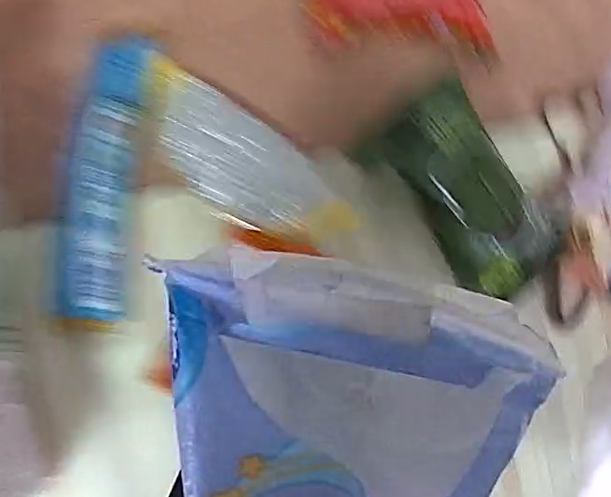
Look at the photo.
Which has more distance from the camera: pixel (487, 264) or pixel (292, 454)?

pixel (487, 264)

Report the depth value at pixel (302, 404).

87mm

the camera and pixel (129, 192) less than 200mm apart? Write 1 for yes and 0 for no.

0

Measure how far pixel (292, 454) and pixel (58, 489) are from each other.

230mm

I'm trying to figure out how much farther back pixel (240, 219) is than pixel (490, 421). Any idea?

212mm

